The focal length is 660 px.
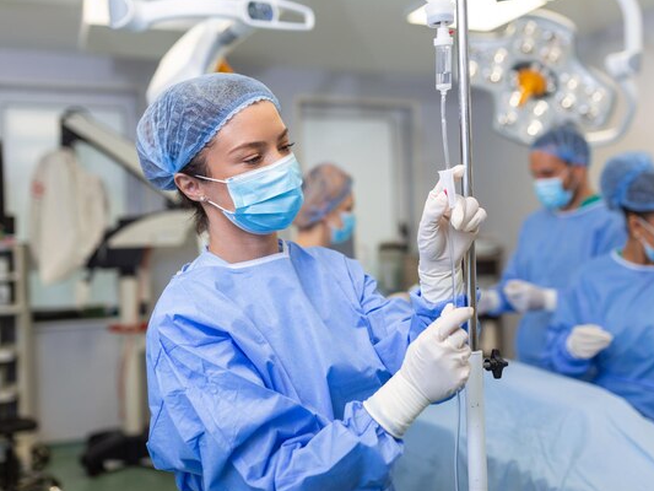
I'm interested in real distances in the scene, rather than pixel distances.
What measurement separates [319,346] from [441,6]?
566 mm

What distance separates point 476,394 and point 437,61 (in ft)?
1.72

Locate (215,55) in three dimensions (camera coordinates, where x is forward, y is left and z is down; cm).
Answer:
(210, 36, -61)

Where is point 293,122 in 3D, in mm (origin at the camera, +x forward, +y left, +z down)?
(3608, 182, -678)

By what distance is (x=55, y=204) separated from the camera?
3.56m

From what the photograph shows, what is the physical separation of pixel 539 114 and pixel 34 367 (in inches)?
118

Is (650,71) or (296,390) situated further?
(650,71)

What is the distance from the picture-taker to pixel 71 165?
363 centimetres

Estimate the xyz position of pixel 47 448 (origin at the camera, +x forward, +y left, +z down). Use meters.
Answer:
(3.34, 1.42, 1.03)

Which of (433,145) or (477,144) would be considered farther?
(477,144)

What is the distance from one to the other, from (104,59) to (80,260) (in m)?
1.22

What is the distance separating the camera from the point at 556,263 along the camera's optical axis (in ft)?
8.69

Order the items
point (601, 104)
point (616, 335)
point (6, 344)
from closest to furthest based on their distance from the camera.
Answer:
1. point (616, 335)
2. point (601, 104)
3. point (6, 344)

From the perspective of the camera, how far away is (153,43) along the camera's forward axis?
10.6 ft

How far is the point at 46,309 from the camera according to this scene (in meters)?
3.89

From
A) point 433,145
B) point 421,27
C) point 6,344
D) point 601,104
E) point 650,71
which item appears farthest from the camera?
point 6,344

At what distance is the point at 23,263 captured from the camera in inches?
135

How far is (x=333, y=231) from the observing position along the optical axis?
2314 millimetres

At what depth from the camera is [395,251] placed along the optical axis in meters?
3.40

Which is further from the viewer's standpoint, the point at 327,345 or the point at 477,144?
the point at 477,144

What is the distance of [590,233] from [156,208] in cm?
248

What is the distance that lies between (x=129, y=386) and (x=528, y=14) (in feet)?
8.35

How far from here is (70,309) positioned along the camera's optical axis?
3922 millimetres
